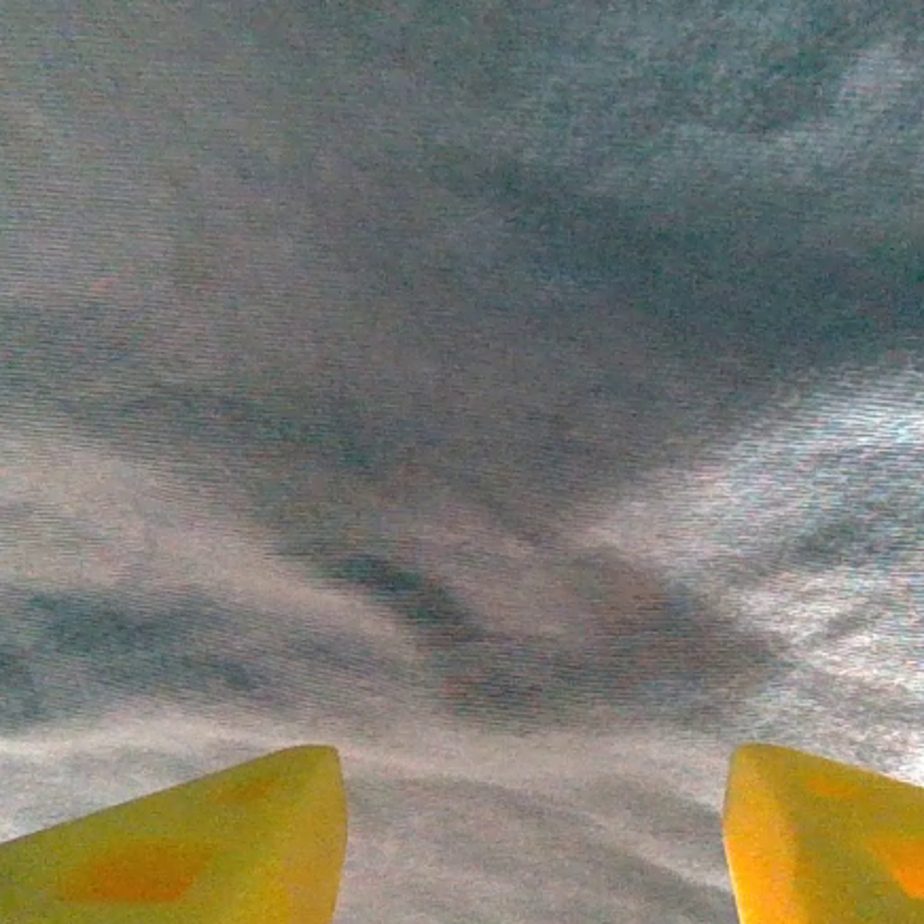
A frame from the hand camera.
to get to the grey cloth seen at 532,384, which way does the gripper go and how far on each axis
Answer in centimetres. 0.0 cm right, 3.5 cm up and 3.6 cm forward
